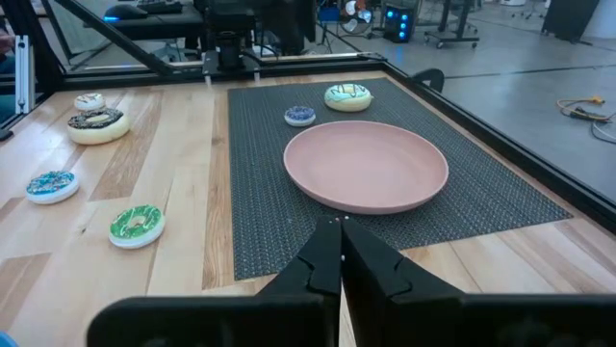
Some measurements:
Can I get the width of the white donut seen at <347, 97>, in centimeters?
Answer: About 8.6 cm
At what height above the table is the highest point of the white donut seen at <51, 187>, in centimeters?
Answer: About 1.9 cm
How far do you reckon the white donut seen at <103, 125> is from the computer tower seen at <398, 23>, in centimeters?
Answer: About 373.4 cm
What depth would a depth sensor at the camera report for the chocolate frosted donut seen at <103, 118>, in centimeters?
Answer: About 47.0 cm
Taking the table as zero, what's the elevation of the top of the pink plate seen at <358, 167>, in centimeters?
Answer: About 2.7 cm
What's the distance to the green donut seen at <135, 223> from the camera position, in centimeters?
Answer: About 29.8 cm
